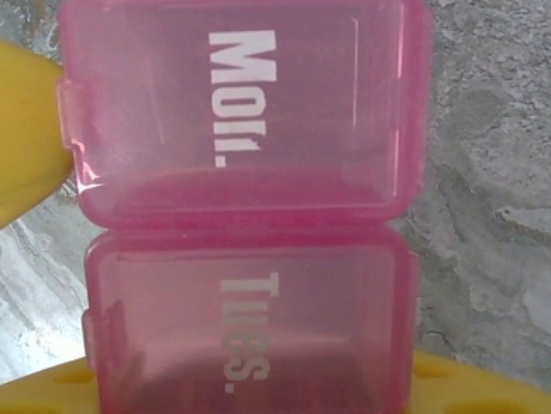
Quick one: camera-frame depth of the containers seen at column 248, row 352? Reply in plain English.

The estimated depth of the containers seen at column 248, row 352 from the camera is 2.7in.

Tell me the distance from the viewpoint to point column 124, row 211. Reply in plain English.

The image puts point column 124, row 211 at a depth of 2.5in.

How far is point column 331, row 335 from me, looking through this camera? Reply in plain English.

As far as I can tell, point column 331, row 335 is 2.7in from the camera.

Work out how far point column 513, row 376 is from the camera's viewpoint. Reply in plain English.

The camera sees point column 513, row 376 at a depth of 5.1in.

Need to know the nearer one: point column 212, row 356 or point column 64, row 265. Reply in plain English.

When point column 212, row 356 and point column 64, row 265 are compared by distance to the camera, the closer is point column 212, row 356.

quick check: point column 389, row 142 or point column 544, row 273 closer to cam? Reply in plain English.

Comparing point column 389, row 142 and point column 544, row 273, the smaller distance from the camera belongs to point column 389, row 142.

